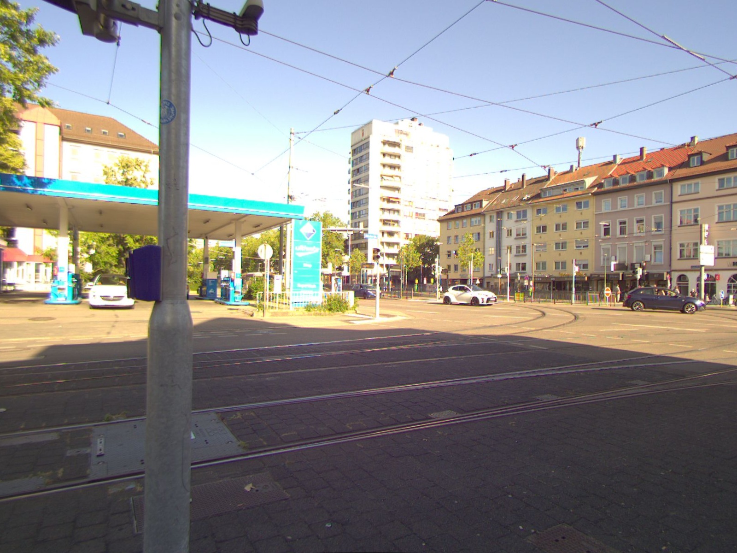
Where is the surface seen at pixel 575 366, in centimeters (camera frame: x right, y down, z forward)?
(349, 146, 765)

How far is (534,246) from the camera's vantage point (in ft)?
237

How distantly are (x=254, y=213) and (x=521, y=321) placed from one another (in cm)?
1499

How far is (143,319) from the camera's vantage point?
15.0 meters

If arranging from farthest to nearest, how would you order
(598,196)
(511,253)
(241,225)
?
1. (511,253)
2. (598,196)
3. (241,225)

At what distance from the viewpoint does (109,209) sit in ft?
78.1

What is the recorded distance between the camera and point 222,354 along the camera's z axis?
26.3 feet

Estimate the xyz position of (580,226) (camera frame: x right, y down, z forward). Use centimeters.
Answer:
(3034, -696, 6507)

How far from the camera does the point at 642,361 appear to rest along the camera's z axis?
828cm

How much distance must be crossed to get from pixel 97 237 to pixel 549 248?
5946 cm

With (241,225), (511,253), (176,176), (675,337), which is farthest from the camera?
(511,253)

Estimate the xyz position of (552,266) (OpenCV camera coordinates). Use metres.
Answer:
(27.94, -1.43, 69.10)

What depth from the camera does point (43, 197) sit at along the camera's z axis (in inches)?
803

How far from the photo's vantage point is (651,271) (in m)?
55.4

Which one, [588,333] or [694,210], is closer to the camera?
[588,333]

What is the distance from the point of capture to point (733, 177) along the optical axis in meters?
49.4

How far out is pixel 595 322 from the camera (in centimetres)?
1585

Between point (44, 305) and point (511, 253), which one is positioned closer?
point (44, 305)

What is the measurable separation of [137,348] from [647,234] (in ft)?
206

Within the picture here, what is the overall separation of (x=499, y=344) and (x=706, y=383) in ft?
13.0

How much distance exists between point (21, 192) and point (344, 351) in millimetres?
18510

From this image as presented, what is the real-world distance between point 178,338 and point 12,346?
3.18 metres

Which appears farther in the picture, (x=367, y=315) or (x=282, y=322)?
(x=367, y=315)
